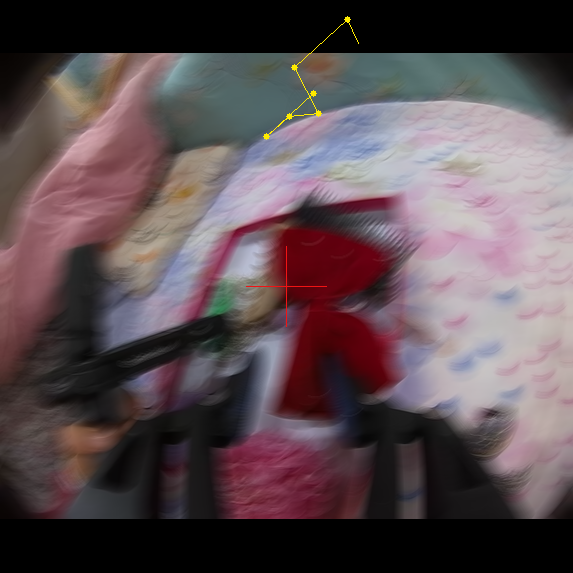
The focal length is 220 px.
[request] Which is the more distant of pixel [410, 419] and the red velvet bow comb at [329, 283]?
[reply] The red velvet bow comb at [329, 283].
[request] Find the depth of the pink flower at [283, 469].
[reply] Approximately 4.1 in.
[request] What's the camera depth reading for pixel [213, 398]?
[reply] Approximately 3.0 in.
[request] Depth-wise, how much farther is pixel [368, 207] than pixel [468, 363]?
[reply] Approximately 3.0 in.
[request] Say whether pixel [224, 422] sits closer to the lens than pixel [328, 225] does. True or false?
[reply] True.
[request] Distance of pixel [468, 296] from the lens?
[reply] Approximately 4.8 in.
